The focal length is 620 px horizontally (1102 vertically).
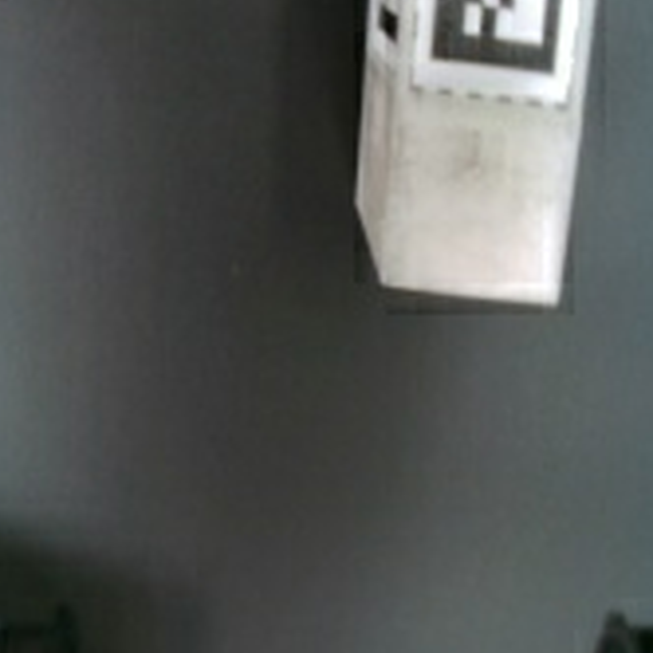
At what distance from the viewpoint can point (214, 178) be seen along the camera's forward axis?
127 millimetres

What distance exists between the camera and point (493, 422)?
144mm

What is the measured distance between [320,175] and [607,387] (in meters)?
0.072

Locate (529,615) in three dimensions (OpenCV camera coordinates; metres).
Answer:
(0.049, 0.040, 0.155)

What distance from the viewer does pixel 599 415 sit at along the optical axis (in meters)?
0.146

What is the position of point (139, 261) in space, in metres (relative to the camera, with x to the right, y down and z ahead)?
(-0.039, -0.008, 0.128)

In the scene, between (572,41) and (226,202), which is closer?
(572,41)

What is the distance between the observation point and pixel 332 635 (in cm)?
15.0

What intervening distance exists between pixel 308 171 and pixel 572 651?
0.313ft

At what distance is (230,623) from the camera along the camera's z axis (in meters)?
0.146

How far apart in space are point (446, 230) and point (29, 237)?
3.28 inches

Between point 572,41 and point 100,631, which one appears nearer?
point 572,41

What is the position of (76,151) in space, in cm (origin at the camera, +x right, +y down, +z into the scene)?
(-5.0, -2.0, 12.2)

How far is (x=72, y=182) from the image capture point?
0.123 m

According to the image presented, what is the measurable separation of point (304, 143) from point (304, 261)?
1.4cm

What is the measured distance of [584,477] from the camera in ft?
0.489

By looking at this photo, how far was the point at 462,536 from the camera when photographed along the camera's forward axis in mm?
149

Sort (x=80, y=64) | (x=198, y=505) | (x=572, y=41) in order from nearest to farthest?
1. (x=572, y=41)
2. (x=80, y=64)
3. (x=198, y=505)

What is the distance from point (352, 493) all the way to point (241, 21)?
64 mm

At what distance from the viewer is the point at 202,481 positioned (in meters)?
0.139

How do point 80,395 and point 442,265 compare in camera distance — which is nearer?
point 442,265

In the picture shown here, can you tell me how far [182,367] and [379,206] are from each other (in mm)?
51

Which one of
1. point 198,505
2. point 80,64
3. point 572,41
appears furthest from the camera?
point 198,505
